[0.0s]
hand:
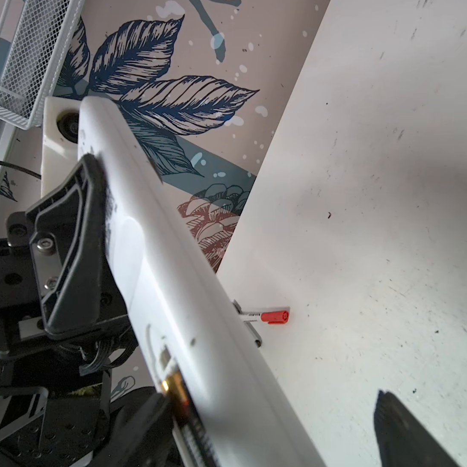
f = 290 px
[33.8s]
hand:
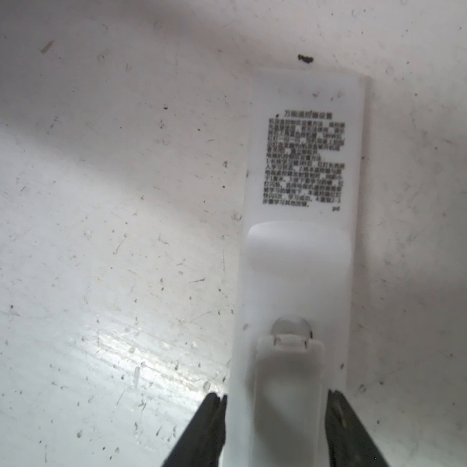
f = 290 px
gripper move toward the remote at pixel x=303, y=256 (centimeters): 1.3 right, 3.1 up and 3.9 forward
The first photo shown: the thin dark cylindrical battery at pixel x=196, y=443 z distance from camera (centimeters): 8.1
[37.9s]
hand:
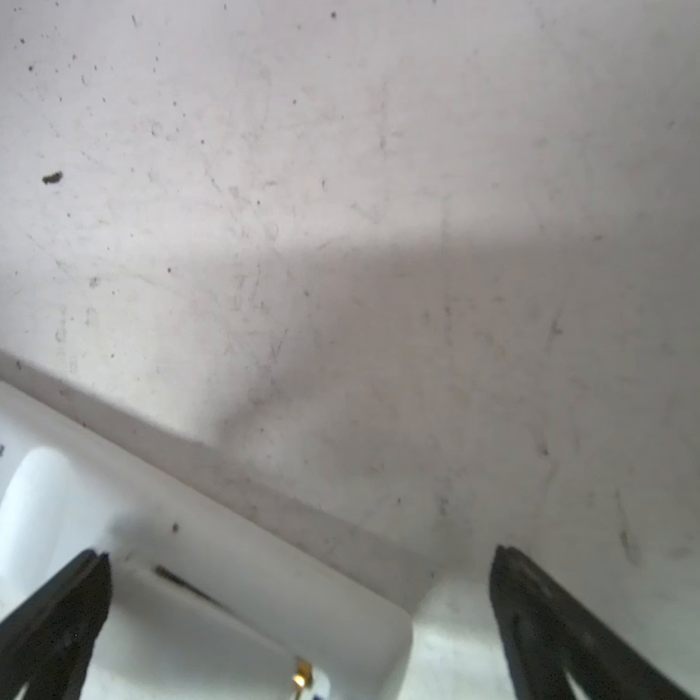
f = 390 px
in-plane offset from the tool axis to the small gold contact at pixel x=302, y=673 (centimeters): 0.1 right and 2.0 down
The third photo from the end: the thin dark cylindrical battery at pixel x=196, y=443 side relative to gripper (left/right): left
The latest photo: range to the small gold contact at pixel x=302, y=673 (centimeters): 9.3
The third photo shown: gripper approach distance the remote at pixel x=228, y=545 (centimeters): 0.9
